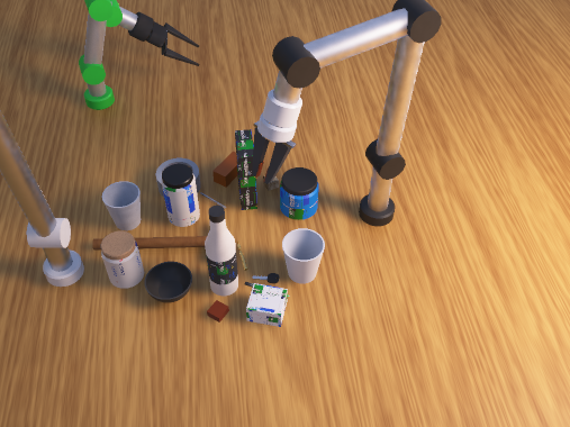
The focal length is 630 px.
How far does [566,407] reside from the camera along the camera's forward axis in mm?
1170

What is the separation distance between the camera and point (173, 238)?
140.8 centimetres

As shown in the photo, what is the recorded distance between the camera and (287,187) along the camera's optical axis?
1.42 meters

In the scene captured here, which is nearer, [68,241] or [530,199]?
[68,241]

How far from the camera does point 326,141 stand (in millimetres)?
1672

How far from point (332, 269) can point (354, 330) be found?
0.16 m

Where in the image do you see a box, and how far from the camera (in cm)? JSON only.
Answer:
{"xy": [245, 169], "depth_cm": 140.5}

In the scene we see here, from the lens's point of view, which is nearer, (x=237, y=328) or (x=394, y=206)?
(x=237, y=328)

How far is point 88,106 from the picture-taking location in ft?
5.76

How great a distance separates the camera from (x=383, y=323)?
1292 mm

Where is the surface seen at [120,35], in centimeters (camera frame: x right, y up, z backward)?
(-51.8, 56.3, -200.9)

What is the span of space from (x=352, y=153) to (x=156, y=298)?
2.131ft

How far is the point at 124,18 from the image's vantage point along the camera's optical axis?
165.0 cm

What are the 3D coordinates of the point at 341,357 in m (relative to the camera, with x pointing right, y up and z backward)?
(0.110, -0.282, -1.237)

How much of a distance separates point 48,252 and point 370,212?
2.289ft

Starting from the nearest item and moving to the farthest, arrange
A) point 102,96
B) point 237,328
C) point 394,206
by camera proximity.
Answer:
point 237,328, point 394,206, point 102,96

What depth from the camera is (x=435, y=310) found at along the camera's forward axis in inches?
51.68

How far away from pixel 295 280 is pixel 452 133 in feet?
2.14

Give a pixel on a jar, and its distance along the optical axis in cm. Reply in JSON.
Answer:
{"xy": [180, 194], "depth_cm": 138.1}

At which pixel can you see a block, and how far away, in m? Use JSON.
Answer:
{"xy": [217, 310], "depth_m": 1.291}
